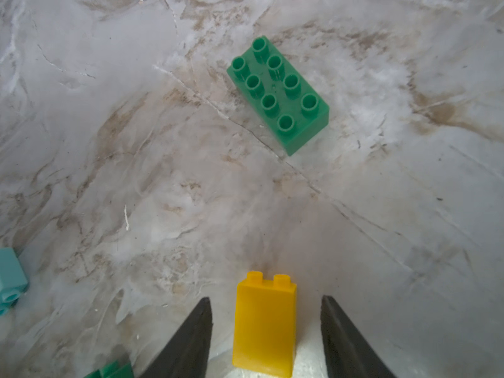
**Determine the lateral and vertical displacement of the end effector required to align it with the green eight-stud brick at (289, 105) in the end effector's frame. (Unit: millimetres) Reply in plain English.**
The alignment correction needed for the green eight-stud brick at (289, 105) in gripper coordinates is 11 mm to the right and 73 mm up.

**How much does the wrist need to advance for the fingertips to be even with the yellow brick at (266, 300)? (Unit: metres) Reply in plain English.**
In the pointing direction, the distance still to close between the jaws and the yellow brick at (266, 300) is 0.013 m.

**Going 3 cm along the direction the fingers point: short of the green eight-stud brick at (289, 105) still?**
yes

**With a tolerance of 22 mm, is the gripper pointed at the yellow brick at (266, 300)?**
yes

